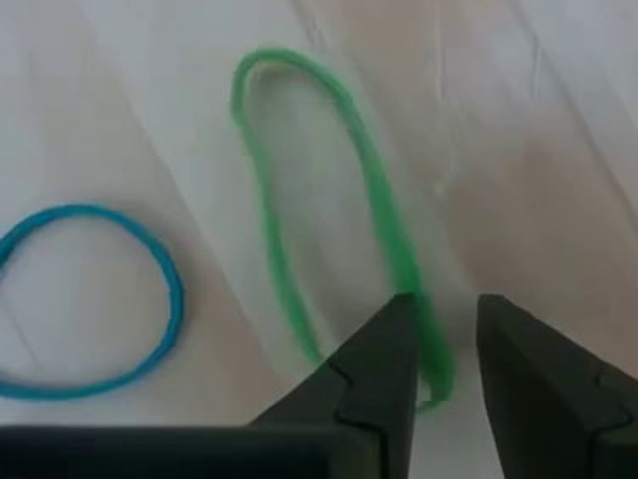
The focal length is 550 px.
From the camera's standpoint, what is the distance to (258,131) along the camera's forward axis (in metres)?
0.117

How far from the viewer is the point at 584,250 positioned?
0.345 ft

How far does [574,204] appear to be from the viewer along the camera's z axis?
0.105m

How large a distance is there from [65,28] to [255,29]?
0.135 feet

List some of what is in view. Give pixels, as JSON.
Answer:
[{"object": "long green band", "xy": [335, 202]}]

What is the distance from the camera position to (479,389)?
110 millimetres

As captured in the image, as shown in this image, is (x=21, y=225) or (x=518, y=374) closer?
(x=518, y=374)

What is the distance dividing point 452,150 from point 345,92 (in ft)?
0.082

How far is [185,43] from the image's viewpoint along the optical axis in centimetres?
11.9

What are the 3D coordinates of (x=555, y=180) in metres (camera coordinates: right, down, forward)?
(0.048, -0.012, 0.106)

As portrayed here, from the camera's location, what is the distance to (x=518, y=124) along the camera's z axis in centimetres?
10.7

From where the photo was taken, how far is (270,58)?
4.56 inches

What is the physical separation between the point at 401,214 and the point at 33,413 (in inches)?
3.56

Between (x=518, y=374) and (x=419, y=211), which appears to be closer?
(x=518, y=374)

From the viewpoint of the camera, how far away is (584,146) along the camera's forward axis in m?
0.104

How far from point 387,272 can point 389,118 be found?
32 millimetres

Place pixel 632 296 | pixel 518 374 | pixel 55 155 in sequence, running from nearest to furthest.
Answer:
pixel 518 374
pixel 632 296
pixel 55 155

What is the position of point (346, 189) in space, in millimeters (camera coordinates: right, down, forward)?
(6, -10, 114)
